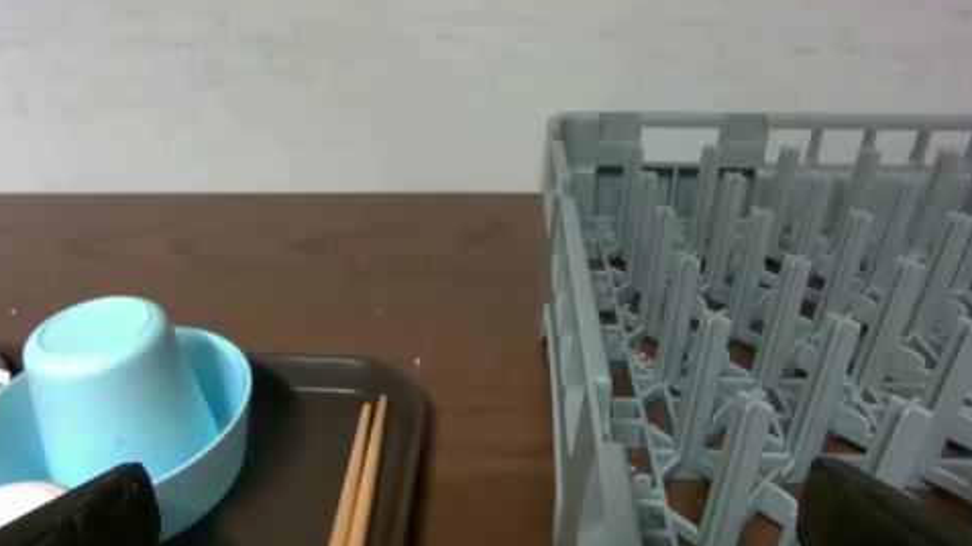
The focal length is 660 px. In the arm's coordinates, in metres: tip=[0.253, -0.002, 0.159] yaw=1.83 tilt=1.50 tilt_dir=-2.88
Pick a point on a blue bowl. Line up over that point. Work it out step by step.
Blue bowl: pixel (5, 461)
Going straight down, the gripper lands: below the image
Error right in the image ≈ -0.202 m
Error up in the image ≈ 0.143 m
Image right, in the arm's axes = (cos(yaw), sin(yaw)) = (cos(1.83), sin(1.83)) = (-0.256, 0.967)
Image up, in the arm's axes = (-sin(yaw), cos(yaw)) = (-0.967, -0.256)
Move = error right × image right + error up × image up = -0.202 × (-0.256, 0.967) + 0.143 × (-0.967, -0.256) = (-0.087, -0.232) m
New position = tip + move = (0.253, -0.002) + (-0.087, -0.232) = (0.166, -0.234) m
Length of the move = √((-0.087)² + (-0.232)²) = 0.248 m
Lined up to begin with (within 0.02 m)? 0.248 ≥ 0.02, so no
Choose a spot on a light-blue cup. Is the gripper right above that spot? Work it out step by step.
Light-blue cup: pixel (123, 412)
Going straight down, the gripper lands: below the image
Error right in the image ≈ -0.142 m
Error up in the image ≈ 0.140 m
Image right, in the arm's axes = (cos(yaw), sin(yaw)) = (cos(1.83), sin(1.83)) = (-0.256, 0.967)
Image up, in the arm's axes = (-sin(yaw), cos(yaw)) = (-0.967, -0.256)
Move = error right × image right + error up × image up = -0.142 × (-0.256, 0.967) + 0.140 × (-0.967, -0.256) = (-0.099, -0.173) m
New position = tip + move = (0.253, -0.002) + (-0.099, -0.173) = (0.154, -0.175) m
Length of the move = √((-0.099)² + (-0.173)²) = 0.199 m
Lined up (within 0.02 m)? 0.199 ≥ 0.02, so no
